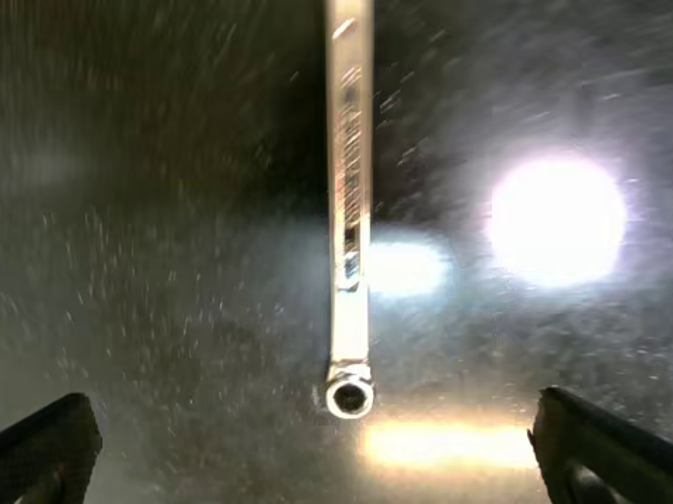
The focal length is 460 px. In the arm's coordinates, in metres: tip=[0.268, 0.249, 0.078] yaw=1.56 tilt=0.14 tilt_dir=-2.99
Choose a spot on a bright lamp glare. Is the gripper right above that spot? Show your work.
Bright lamp glare: at (554, 221)
Going straight down, the gripper lands at: (322, 290)
Gap right in the picture: about 0.076 m
Gap up in the picture: about 0.026 m
Picture right, in the arm's axes = (cos(yaw), sin(yaw)) = (cos(1.56), sin(1.56)) = (0.011, 1.000)
Picture up, in the arm's axes = (-sin(yaw), cos(yaw)) = (-1.000, 0.011)
Move = gap right * picture right + gap up * picture up = 0.076 * (0.011, 1.000) + 0.026 * (-1.000, 0.011) = (-0.025, 0.076) m
Goal = tip + move = (0.268, 0.249) + (-0.025, 0.076) = (0.243, 0.325) m
Distance to move = sqrt((-0.025)^2 + 0.076^2) = 0.080 m
Lined up (within 0.02 m)? 0.080 >= 0.02, so no
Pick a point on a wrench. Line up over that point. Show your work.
Wrench: at (347, 210)
Going straight down, the gripper lands at: (322, 290)
Gap right in the picture: about 0.009 m
Gap up in the picture: about 0.029 m
Picture right, in the arm's axes = (cos(yaw), sin(yaw)) = (cos(1.56), sin(1.56)) = (0.011, 1.000)
Picture up, in the arm's axes = (-sin(yaw), cos(yaw)) = (-1.000, 0.011)
Move = gap right * picture right + gap up * picture up = 0.009 * (0.011, 1.000) + 0.029 * (-1.000, 0.011) = (-0.029, 0.009) m
Goal = tip + move = (0.268, 0.249) + (-0.029, 0.009) = (0.239, 0.258) m
Distance to move = sqrt((-0.029)^2 + 0.009^2) = 0.030 m
Lined up before the move (within 0.02 m)? 0.030 >= 0.02, so no
